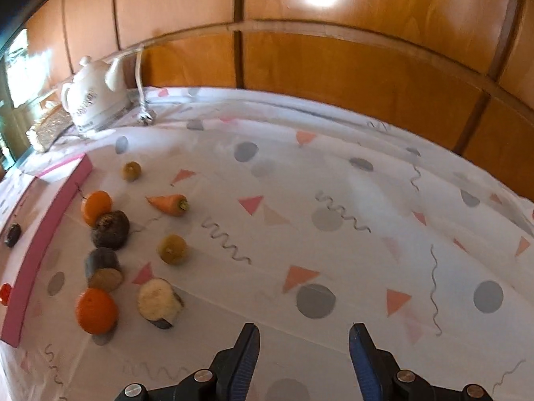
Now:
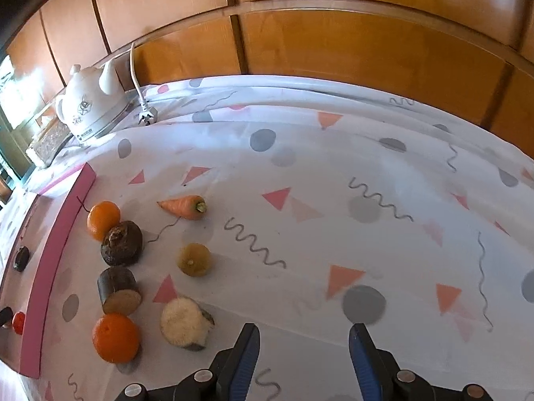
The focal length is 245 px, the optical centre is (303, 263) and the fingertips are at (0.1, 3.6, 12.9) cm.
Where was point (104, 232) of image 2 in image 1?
[96, 217]
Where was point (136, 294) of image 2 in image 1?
[118, 274]
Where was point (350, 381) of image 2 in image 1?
[299, 367]
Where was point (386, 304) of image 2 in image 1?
[336, 302]
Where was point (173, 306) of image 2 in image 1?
[150, 285]
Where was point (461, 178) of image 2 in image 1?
[422, 197]
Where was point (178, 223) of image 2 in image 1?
[162, 218]
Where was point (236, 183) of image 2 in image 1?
[217, 187]
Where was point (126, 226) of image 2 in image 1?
[117, 215]
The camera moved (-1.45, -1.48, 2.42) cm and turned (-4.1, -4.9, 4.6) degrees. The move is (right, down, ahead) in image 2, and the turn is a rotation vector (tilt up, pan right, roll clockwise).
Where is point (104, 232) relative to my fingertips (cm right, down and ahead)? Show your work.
In image 1: (96, 217)
Lens distortion: too large to triangulate
Estimated depth: about 17.7 cm
Right of the camera: about -19.3 cm
Down from the camera: about -3.1 cm
Offset = (right, down, depth) - fingertips = (-19.3, -3.1, 17.7) - (0.1, 3.6, 12.9) = (-19.4, -6.7, 4.8) cm
Between the fingers? no
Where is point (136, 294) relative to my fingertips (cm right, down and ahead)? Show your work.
In image 1: (118, 274)
Lens distortion: significant, but it mostly cancels in the depth
With the camera's turn undone = (118, 274) rotated by (4.1, 4.9, -4.6) degrees = (150, 269)
Shift in y = 269 - 294 = -25 px
Pixels from centre = 269 - 263 = 6 px
Depth = (focal length * move down - pixels from centre * move ahead) / shift = (245 * (-1.48) - 6 * 2.42) / (-25) = (-362.6 - 14.52) / (-25) = -377.12 / (-25) = 15.1 cm
Right of the camera: about -12.5 cm
Down from the camera: about 2.3 cm
Offset = (right, down, depth) - fingertips = (-12.5, 2.3, 15.1) - (0.1, 3.6, 12.9) = (-12.6, -1.3, 2.2) cm
Between the fingers? no
